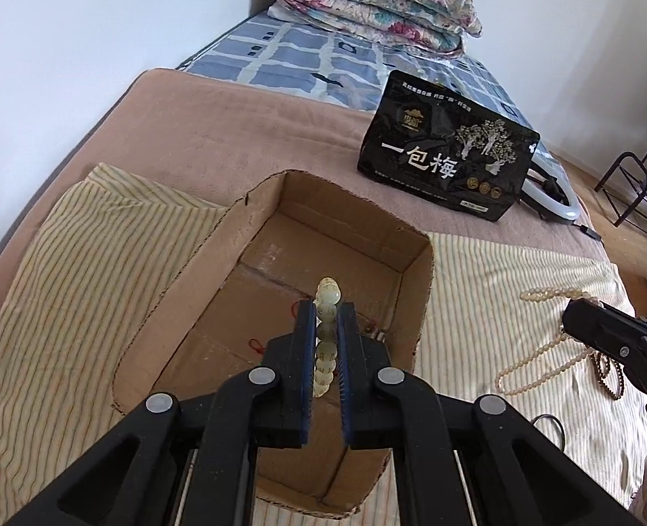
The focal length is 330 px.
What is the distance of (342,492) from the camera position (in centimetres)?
19.1

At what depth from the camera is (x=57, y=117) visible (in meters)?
0.28

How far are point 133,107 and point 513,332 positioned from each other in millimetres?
605

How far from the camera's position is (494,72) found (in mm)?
1333

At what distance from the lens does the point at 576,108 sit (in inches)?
53.69

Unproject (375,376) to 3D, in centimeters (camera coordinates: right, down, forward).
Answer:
(1.3, 2.9, 8.1)

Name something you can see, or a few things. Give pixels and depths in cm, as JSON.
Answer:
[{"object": "cardboard box", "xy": [422, 302], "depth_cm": 26.8}]

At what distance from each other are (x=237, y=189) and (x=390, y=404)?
1.101 ft

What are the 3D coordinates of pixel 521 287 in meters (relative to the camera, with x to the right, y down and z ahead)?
(0.263, 0.039, 0.384)

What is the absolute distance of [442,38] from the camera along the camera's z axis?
89.2 cm

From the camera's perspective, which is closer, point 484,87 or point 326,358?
point 326,358

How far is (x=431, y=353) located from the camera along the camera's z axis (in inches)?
11.93

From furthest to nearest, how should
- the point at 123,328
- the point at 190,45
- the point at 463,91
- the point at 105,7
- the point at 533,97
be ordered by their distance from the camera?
the point at 533,97 > the point at 463,91 > the point at 190,45 > the point at 105,7 > the point at 123,328

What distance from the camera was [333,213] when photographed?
0.33 m

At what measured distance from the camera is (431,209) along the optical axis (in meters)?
0.43

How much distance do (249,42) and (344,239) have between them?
2.267 feet

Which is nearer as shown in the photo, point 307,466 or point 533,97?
point 307,466

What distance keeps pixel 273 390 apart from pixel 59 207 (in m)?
0.36
